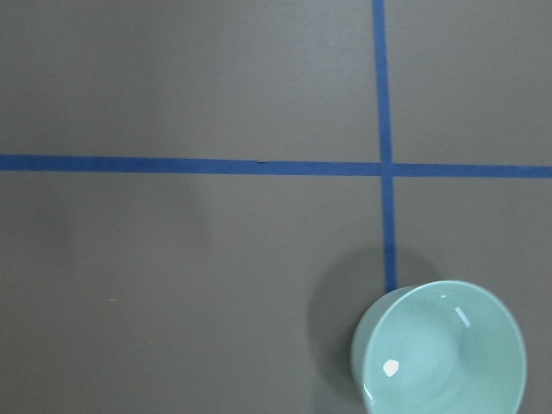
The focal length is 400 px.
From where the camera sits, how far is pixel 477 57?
12.66 inches

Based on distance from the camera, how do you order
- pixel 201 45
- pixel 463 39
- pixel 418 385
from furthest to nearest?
1. pixel 463 39
2. pixel 418 385
3. pixel 201 45

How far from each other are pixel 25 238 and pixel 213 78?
0.16 meters

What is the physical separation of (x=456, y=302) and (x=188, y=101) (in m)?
0.24

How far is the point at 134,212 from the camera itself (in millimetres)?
265

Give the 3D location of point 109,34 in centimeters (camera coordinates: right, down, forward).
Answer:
(-11.0, -11.5, 26.4)

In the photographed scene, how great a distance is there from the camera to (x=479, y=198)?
1.048ft

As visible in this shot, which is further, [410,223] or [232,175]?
[410,223]

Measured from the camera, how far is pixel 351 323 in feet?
0.97

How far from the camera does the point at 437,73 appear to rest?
1.029ft

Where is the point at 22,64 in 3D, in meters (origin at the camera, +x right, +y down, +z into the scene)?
(-0.161, -0.092, 0.253)

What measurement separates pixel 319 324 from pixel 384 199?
0.343 ft

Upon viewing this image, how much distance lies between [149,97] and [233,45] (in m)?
0.07

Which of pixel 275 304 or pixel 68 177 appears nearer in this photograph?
pixel 68 177

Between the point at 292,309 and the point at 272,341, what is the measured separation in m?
0.03

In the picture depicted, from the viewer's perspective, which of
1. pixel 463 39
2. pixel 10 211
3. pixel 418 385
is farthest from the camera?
pixel 463 39

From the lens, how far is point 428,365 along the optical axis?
0.30 metres

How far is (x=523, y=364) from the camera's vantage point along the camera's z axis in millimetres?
271

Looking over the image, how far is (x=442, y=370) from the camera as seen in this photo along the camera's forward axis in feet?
0.99

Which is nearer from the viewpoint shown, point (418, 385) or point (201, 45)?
point (201, 45)

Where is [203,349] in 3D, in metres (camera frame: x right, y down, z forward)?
(-0.049, 0.096, 0.273)

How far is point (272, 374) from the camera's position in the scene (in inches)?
11.09

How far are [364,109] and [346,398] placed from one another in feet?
0.70
